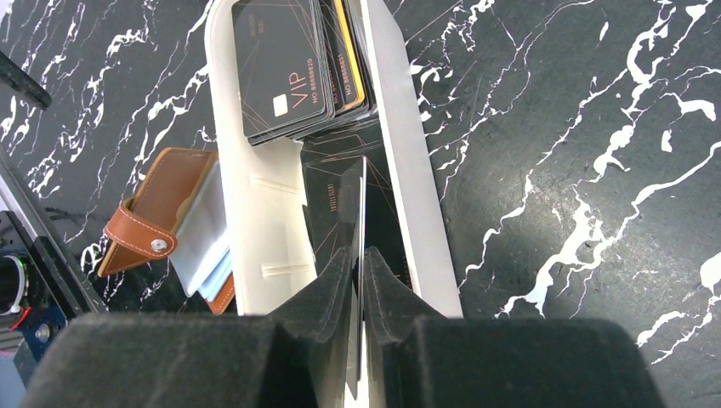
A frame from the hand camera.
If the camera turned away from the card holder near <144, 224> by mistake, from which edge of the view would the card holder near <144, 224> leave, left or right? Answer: left
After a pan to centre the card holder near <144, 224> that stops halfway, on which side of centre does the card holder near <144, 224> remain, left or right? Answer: left
